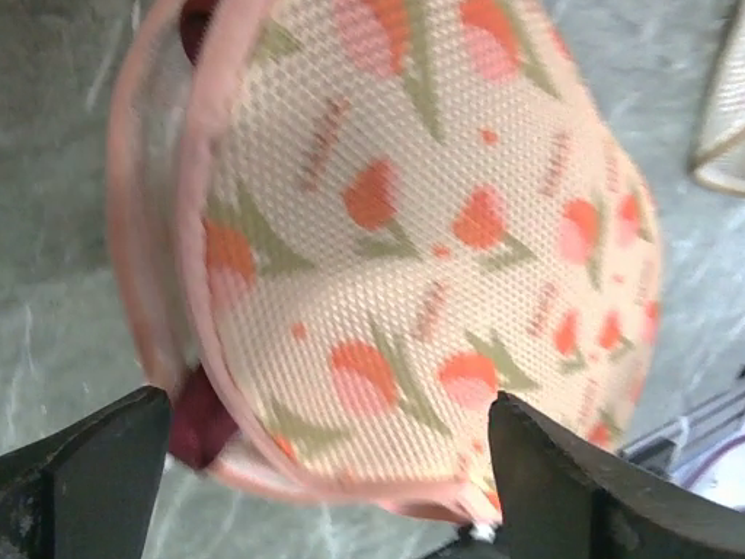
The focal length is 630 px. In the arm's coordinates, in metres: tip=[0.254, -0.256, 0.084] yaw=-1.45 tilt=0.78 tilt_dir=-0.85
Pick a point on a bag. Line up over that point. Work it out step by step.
Bag: at (383, 229)
Where the gripper would land: (284, 368)
Error right in the image ≈ 0.034 m
Error up in the image ≈ 0.030 m
Image right, in the arm's axes = (cos(yaw), sin(yaw)) = (cos(-1.45), sin(-1.45)) = (0.121, -0.993)
Image up, in the arm's axes = (-sin(yaw), cos(yaw)) = (0.993, 0.121)
Move = error right * image right + error up * image up = 0.034 * (0.121, -0.993) + 0.030 * (0.993, 0.121) = (0.034, -0.030) m
Target = tip + move = (0.254, -0.256) + (0.034, -0.030) = (0.288, -0.286) m
Length of the move = sqrt(0.034^2 + (-0.030)^2) = 0.045 m
Lined up before moving (within 0.02 m)? 0.045 >= 0.02, so no
